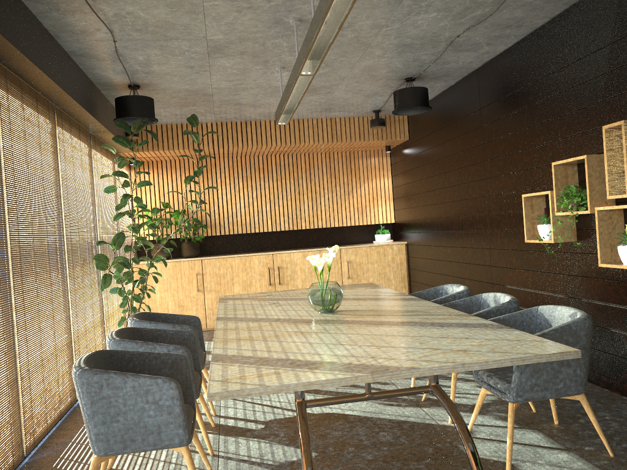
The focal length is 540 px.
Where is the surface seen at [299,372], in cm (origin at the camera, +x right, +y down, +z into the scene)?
(-7, 67, 263)

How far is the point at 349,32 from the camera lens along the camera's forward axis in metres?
5.26

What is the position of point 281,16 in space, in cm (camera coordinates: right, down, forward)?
(-28, -191, 474)

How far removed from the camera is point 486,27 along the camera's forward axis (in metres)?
5.38

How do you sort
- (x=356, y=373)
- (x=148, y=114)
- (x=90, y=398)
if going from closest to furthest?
(x=356, y=373)
(x=90, y=398)
(x=148, y=114)

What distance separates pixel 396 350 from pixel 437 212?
5777 mm

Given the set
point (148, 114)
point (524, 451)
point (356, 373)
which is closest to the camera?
point (356, 373)

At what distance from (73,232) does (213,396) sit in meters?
4.17

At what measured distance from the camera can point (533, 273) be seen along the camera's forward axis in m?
5.90

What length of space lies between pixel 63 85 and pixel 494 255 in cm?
513

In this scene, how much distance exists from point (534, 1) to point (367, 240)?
6341 millimetres

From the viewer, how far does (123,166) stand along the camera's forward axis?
7.25 m

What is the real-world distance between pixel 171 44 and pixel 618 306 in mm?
4703

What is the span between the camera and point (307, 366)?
107 inches

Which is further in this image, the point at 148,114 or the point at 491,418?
the point at 148,114

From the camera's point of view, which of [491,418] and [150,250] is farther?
[150,250]

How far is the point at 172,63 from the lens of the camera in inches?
228

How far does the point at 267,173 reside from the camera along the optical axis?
33.4ft

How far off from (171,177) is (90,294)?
390cm

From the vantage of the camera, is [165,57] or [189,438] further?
[165,57]

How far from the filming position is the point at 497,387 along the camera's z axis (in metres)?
3.66

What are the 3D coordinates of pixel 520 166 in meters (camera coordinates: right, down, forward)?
(2.29, -0.75, 6.00)

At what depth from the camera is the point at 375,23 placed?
16.6 ft
